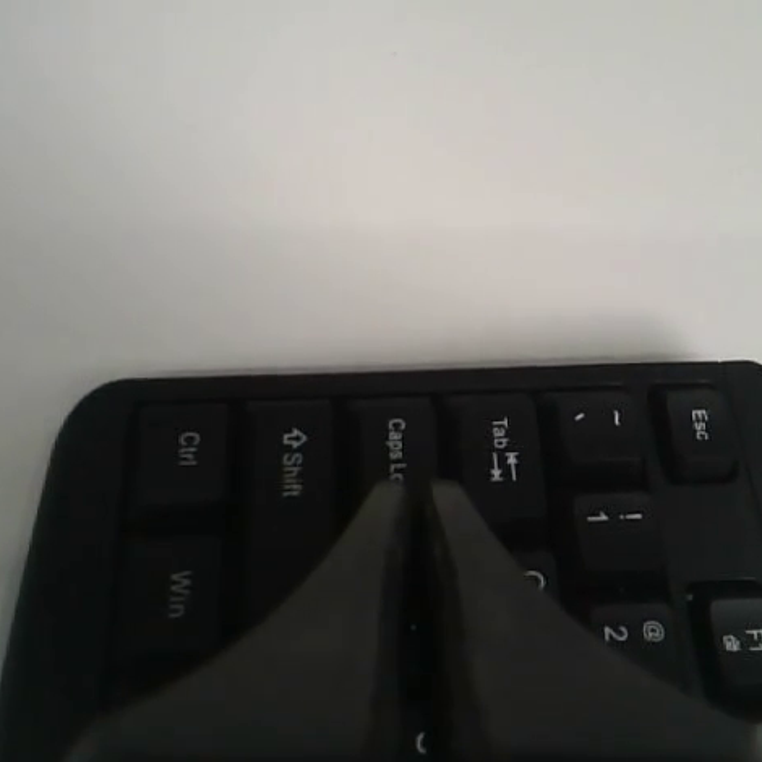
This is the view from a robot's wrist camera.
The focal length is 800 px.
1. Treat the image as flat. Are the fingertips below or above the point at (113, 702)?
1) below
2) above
2
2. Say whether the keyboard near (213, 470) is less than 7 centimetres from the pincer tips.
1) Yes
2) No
1
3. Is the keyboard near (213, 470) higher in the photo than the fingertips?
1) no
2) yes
2
